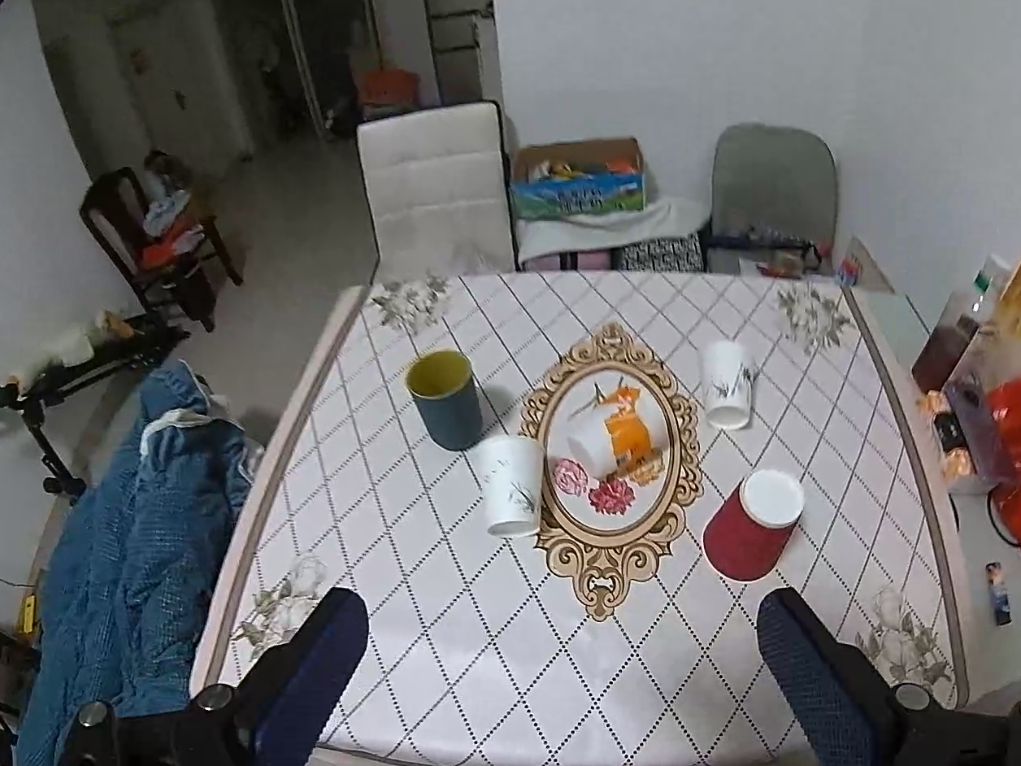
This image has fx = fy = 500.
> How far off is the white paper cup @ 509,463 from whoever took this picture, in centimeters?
49.5
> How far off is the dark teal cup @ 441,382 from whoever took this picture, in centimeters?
54.1
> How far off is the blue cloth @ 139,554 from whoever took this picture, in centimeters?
74.7
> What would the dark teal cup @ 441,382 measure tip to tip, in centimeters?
11.6
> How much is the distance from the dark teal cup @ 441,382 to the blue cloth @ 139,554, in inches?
32.7
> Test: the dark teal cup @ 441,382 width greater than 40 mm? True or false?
True.
